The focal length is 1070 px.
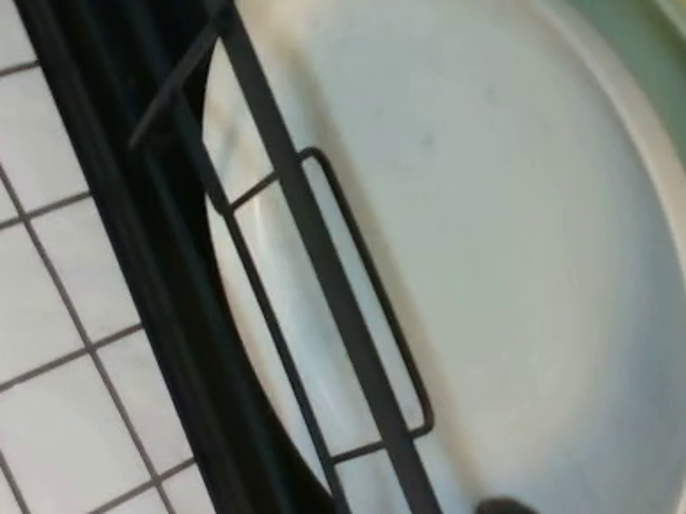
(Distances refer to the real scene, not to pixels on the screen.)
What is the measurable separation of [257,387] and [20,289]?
0.091m

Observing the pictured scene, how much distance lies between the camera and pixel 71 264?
391 millimetres

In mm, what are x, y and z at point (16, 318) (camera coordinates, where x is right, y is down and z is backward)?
(-114, 21, -374)

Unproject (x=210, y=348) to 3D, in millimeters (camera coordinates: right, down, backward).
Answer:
(-48, 33, -387)

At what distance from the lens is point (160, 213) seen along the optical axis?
1.277ft

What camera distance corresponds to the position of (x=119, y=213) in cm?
38.8

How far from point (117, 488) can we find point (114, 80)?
0.147m

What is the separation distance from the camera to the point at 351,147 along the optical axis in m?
0.307

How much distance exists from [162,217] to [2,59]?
0.083m

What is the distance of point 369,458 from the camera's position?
33.4 centimetres

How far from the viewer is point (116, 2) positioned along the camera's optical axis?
393mm

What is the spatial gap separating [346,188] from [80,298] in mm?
130

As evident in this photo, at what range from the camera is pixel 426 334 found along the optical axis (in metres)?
0.300

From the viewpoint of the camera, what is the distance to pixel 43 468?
0.370m

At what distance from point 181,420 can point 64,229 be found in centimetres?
8.2

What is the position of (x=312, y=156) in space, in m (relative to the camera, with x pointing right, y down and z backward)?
(-0.009, -0.030, -0.315)

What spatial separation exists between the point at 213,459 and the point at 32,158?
128mm

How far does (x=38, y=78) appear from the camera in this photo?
398 mm
